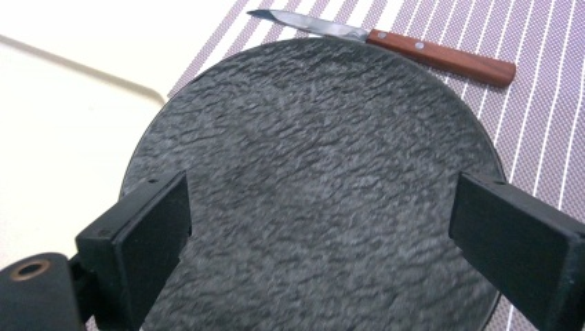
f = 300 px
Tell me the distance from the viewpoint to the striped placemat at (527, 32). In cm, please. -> About 20.8 centimeters.
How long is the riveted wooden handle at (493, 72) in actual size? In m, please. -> About 0.094 meters, I think.
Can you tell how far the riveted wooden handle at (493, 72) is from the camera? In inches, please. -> About 7.4 inches from the camera.
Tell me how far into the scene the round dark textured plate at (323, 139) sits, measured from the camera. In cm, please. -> The round dark textured plate at (323, 139) sits about 18.3 centimeters away.
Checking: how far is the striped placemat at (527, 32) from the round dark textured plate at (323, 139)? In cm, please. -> The distance is about 16.7 centimeters.
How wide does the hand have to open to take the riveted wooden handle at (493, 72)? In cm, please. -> Close to 1.5 centimeters.
